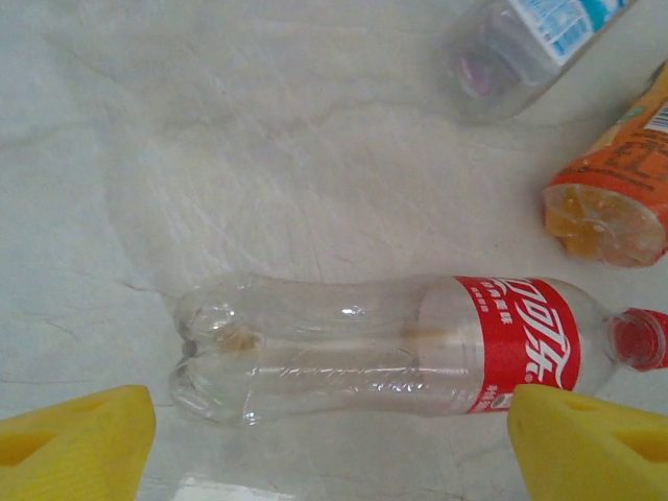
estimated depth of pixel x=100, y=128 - 195 millimetres
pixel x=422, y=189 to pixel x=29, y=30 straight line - 209 millimetres
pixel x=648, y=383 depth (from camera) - 248 millimetres
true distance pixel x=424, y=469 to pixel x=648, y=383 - 154 millimetres
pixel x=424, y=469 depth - 213 millimetres
